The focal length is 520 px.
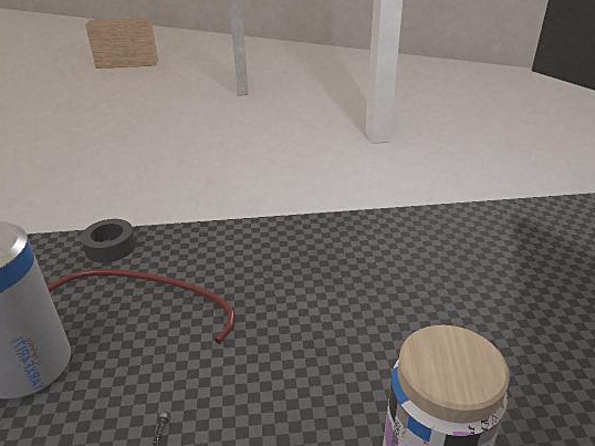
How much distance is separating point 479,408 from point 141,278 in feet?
1.117

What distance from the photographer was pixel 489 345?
29.9cm

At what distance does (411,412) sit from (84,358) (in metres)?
0.273

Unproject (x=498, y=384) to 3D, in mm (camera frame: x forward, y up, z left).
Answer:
(277, -87, -108)

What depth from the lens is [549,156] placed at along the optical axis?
2038 mm

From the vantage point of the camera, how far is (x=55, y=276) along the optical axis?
509mm

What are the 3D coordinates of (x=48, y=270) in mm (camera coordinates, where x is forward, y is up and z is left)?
(516, -47, 245)

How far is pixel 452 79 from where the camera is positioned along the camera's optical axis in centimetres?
277.4

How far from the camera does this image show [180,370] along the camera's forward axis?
0.412 m

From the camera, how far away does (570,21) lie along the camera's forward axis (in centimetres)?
56.8

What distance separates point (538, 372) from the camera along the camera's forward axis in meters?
0.403

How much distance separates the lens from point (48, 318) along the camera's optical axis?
38.3cm

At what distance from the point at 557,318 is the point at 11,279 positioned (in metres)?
0.430

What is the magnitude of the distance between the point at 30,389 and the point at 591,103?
2722mm

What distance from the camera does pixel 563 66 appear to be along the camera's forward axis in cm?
59.2

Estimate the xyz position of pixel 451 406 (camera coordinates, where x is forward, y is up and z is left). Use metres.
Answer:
(0.268, -0.095, -0.080)

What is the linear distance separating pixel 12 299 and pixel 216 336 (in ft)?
0.518
